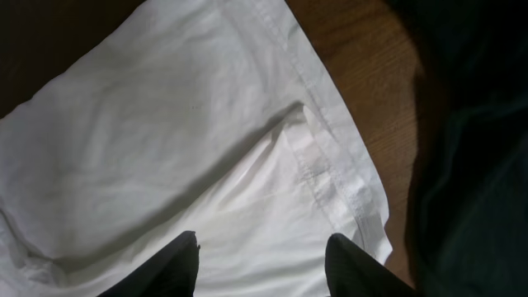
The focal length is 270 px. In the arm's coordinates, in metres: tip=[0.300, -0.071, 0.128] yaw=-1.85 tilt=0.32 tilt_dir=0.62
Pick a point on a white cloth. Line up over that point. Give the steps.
White cloth: at (165, 141)
Where the gripper would land: (303, 153)
Error right in the picture ≈ -0.123 m
Error up in the picture ≈ 0.005 m
Picture right, in the arm's axes = (cos(yaw), sin(yaw)) = (cos(-1.85), sin(-1.85)) = (-0.276, -0.961)
Picture up, in the arm's axes = (-sin(yaw), cos(yaw)) = (0.961, -0.276)
Move = error right × picture right + error up × picture up = -0.123 × (-0.276, -0.961) + 0.005 × (0.961, -0.276) = (0.039, 0.117) m
Goal = tip + move = (0.300, -0.071) + (0.039, 0.117) = (0.339, 0.046) m
Length of the move = √(0.039² + 0.117²) = 0.123 m
Lined up already (within 0.02 m)? 0.123 ≥ 0.02, so no
